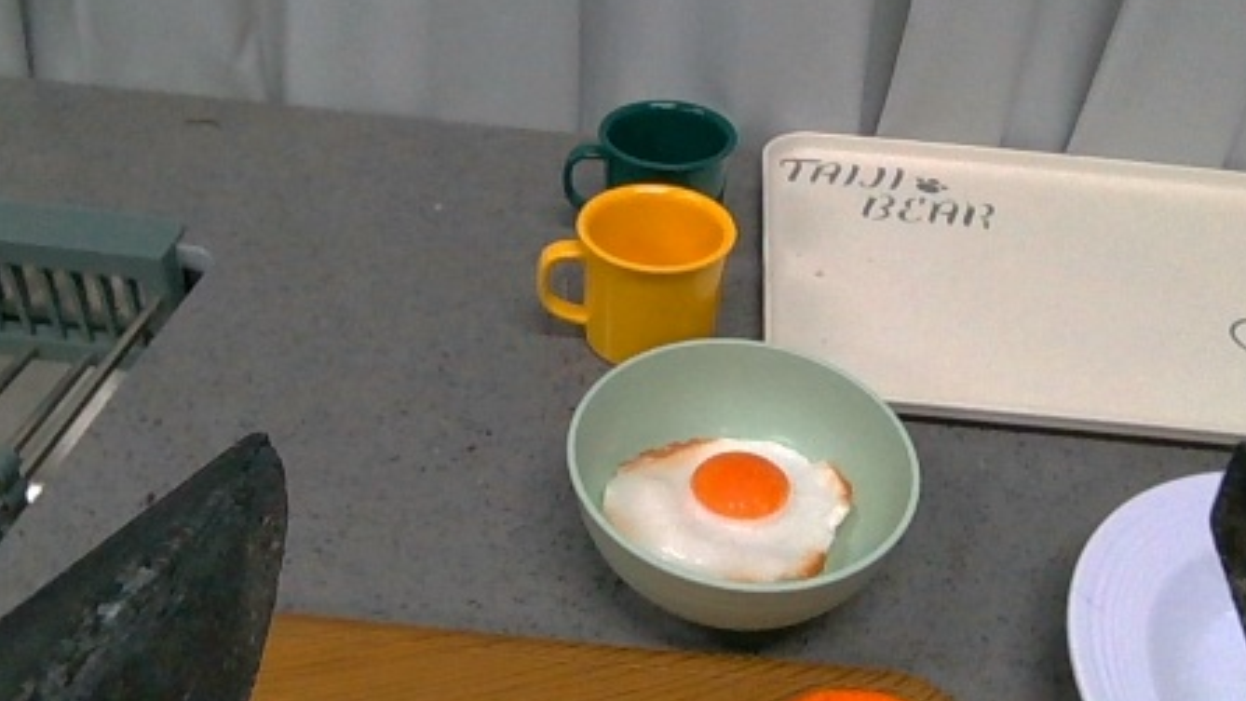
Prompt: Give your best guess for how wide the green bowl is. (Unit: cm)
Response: Side to side, the width of the green bowl is about 12.9 cm.

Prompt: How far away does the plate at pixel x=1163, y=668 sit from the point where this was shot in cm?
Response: Relative to the camera, the plate at pixel x=1163, y=668 sits at a depth of 39.3 cm.

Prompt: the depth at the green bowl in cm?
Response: The camera sees the green bowl at a depth of 47.9 cm.

